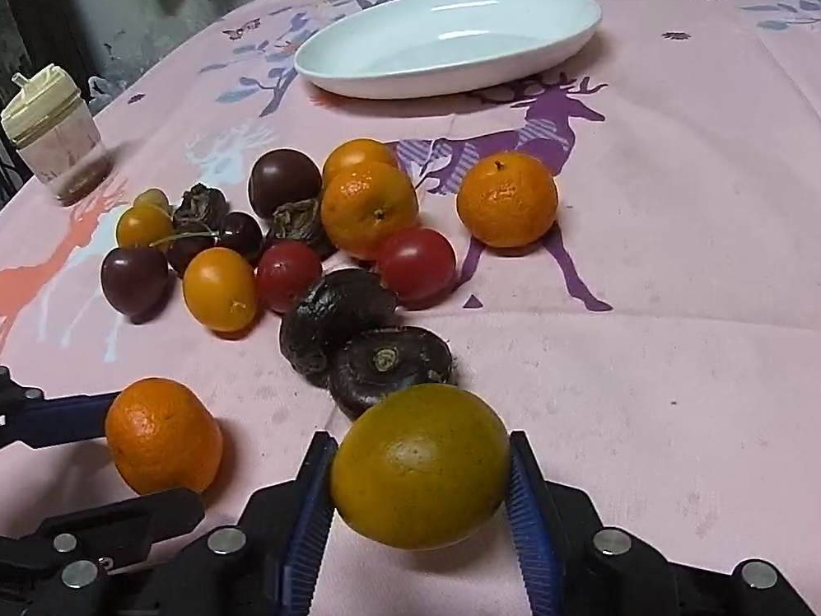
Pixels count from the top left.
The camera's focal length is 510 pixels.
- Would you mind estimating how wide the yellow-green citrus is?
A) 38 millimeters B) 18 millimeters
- A
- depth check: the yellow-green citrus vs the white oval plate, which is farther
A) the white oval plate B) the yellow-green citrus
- A
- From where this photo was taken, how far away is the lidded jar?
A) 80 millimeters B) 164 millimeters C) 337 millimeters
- C
